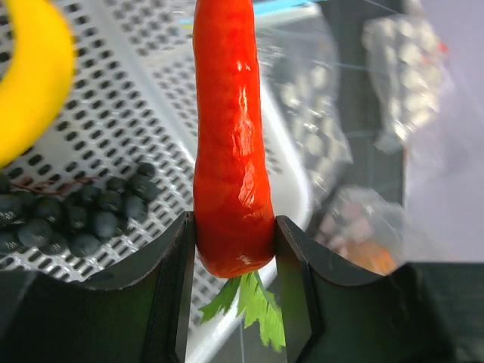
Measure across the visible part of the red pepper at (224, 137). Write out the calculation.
True span ≈ 2.8 cm
Opposite edges: (198, 140), (262, 135)
Span in pixels = √((262 − 198)² + (140 − 135)²) = 64 px
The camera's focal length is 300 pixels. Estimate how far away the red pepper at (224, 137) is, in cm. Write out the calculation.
Distance = focal length × true span / span in pixels = 300 × 2.8 / 64 = 13.1 cm
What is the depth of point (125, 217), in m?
0.23
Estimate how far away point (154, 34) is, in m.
0.23
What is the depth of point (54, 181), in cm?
22.8
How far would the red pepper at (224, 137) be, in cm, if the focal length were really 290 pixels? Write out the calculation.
Distance = focal length × true span / span in pixels = 290 × 2.8 / 64 = 12.7 cm
